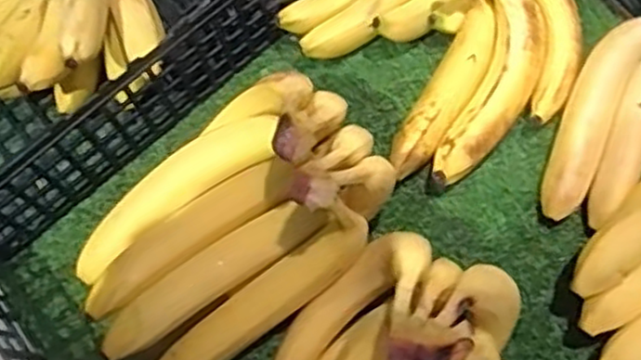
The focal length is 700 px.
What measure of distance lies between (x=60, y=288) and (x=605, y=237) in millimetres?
456

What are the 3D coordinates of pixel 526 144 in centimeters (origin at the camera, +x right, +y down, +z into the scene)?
(18.7, -3.3, 64.6)

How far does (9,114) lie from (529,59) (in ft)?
1.615

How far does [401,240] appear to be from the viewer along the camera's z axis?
0.521 m

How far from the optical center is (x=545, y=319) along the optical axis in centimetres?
60.0

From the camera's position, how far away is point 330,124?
555mm

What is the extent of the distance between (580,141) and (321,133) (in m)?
0.227

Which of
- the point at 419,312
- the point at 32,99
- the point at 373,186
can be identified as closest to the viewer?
the point at 419,312

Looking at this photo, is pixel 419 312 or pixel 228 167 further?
pixel 228 167

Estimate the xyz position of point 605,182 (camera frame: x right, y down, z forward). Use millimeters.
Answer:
(239, 1, 600)

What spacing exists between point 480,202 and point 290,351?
0.695 ft

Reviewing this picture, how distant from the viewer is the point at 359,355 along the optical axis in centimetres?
53.5

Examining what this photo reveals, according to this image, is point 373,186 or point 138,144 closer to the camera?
point 373,186

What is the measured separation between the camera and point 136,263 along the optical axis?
1.806 ft

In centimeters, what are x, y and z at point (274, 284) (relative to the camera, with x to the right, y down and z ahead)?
(-3.7, 8.2, 56.8)

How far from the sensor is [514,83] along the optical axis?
0.617 metres

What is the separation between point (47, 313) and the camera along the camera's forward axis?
0.615 meters

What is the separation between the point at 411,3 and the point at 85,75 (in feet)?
1.016

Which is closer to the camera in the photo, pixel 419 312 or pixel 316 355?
pixel 419 312

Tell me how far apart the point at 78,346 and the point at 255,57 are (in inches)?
12.19

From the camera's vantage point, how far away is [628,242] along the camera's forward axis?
1.778ft

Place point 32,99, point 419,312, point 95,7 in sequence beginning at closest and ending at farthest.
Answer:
1. point 419,312
2. point 95,7
3. point 32,99

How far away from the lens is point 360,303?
0.568 metres
